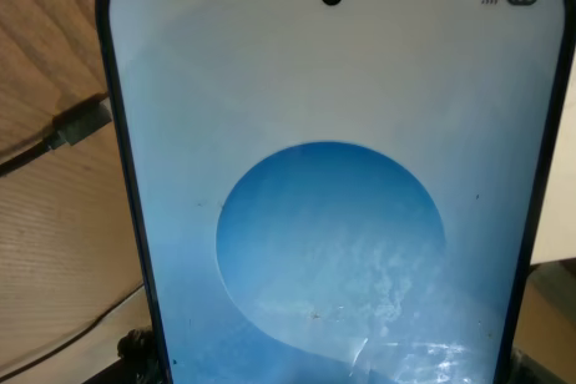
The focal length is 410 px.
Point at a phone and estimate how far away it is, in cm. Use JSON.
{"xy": [338, 125], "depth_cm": 6.3}
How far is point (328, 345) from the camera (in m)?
0.079
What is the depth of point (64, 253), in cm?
26.7
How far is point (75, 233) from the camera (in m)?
0.259
